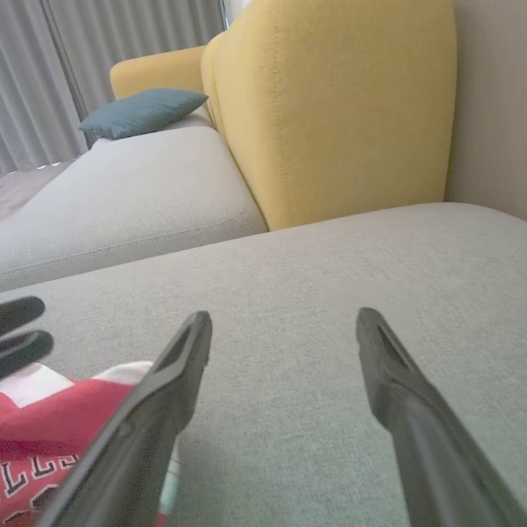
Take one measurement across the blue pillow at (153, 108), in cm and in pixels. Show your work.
Physical size ~ 53.8 cm
Endpoints: (89, 131), (200, 93)
Apparent size = sqrt((200 - 89)**2 + (131 - 93)**2) = 117 px
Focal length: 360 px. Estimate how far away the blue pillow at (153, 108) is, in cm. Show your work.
Distance = focal length * physical size / apparent size = 360 * 53.8 / 117 = 165.5 cm
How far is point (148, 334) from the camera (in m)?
0.30
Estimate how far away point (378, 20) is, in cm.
46.6
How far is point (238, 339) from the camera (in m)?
0.28
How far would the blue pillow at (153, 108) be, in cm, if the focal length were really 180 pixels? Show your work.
Distance = focal length * physical size / apparent size = 180 * 53.8 / 117 = 82.8 cm
